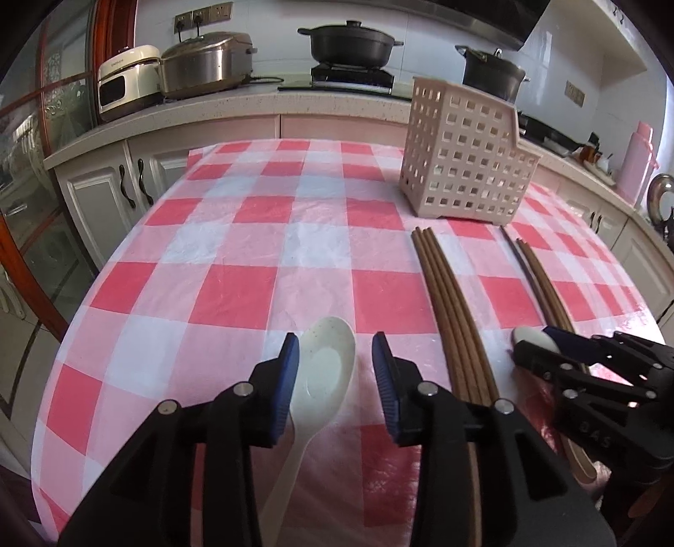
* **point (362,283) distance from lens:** 7 in
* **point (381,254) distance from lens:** 8 in
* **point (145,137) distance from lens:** 16 in
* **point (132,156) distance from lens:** 17 in
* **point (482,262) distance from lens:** 9 in
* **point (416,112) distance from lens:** 9 in
